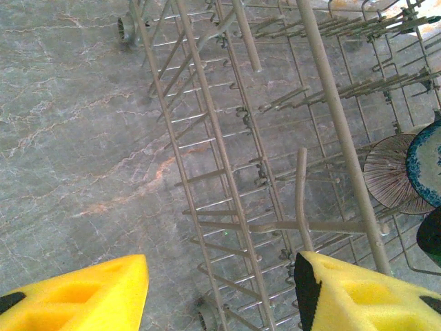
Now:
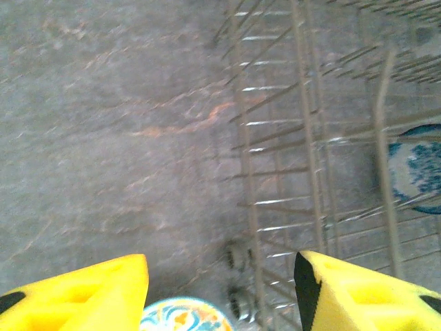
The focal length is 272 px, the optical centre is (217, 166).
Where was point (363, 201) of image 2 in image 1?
[325, 220]
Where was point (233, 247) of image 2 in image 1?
[202, 310]
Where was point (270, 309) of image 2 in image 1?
out of view
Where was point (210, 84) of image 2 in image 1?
[151, 142]
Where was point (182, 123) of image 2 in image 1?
[128, 191]
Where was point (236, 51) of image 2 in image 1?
[173, 101]
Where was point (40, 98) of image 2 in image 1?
out of view
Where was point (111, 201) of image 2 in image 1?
hidden
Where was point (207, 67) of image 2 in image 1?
[145, 125]
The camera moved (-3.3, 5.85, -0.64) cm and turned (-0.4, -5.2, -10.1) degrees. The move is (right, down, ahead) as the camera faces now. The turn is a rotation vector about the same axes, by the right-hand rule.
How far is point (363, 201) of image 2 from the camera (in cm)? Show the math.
Same point in image 1: (325, 220)
Lens distortion: small
Corrected for the turn = (325, 220) rotated by (0.4, 5.2, 10.1) degrees = (343, 241)
Shift in y = 241 - 201 = 40 px
Pixels from centre = 241 - 166 = 75 px
Depth = (focal length * move down - pixels from centre * move ahead) / shift = (272 * 5.85 - 75 * (-0.64)) / 40 = (1591.2 - (-48)) / 40 = 1639.2 / 40 = 41.0 cm
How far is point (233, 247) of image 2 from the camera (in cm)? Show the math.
Same point in image 1: (202, 310)
Lens distortion: small
Corrected for the turn = (202, 310) rotated by (0.4, 5.2, 10.1) degrees = (202, 304)
Shift in y = 304 - 247 = 57 px
Pixels from centre = 304 - 166 = 138 px
Depth = (focal length * move down - pixels from centre * move ahead) / shift = (272 * 5.85 - 138 * (-0.64)) / 57 = (1591.2 - (-88.32)) / 57 = 1679.52 / 57 = 29.5 cm
